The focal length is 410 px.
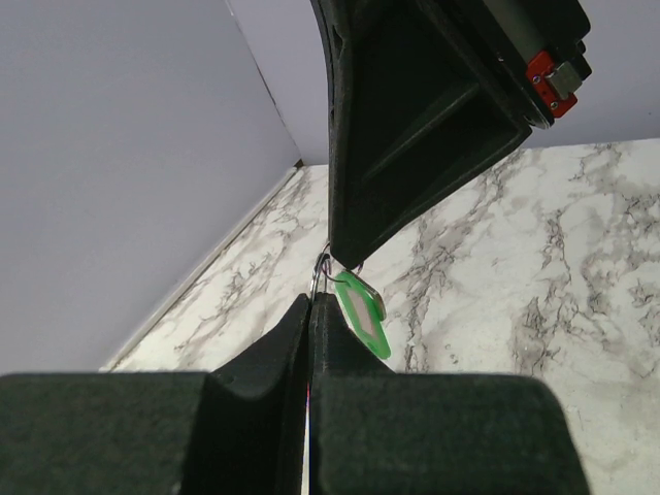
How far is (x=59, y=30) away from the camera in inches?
20.42

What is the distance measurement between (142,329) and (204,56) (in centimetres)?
47.0

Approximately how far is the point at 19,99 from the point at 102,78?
0.112 meters

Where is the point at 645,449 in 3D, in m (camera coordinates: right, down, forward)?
(0.212, 0.133, 0.273)

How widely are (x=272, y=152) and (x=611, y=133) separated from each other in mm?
590

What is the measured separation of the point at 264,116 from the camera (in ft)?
2.684

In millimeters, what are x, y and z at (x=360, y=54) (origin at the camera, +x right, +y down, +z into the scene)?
(8, -61, 123)

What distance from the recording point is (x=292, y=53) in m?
0.740

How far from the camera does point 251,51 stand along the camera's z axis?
2.549 feet

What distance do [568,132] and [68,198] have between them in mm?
716

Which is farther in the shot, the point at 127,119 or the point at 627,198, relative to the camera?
the point at 127,119

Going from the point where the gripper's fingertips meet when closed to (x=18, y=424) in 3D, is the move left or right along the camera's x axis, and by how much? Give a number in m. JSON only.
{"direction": "left", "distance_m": 0.017}

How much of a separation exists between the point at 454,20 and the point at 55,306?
1.980ft

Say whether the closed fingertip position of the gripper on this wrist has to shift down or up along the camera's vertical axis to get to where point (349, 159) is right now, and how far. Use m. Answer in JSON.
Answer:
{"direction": "up", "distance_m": 0.050}

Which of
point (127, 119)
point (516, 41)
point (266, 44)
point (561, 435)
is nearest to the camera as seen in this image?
point (561, 435)

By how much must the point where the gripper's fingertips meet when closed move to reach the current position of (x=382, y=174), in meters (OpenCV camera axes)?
(0.024, -0.046, -0.007)

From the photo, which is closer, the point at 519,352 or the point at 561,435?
the point at 561,435

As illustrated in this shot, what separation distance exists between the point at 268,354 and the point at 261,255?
56.9 cm

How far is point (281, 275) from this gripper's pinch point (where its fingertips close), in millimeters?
441

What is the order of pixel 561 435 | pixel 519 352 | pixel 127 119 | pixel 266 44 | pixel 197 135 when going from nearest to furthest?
pixel 561 435, pixel 519 352, pixel 127 119, pixel 197 135, pixel 266 44

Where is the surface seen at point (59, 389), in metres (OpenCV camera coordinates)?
(-0.022, 0.011, 0.033)

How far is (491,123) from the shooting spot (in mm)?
134

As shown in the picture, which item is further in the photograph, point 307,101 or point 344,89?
point 307,101

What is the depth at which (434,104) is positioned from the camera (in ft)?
0.429

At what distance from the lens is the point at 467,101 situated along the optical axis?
0.124 meters

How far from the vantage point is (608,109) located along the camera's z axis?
553 mm

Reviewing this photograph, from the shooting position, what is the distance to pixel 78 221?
0.552m
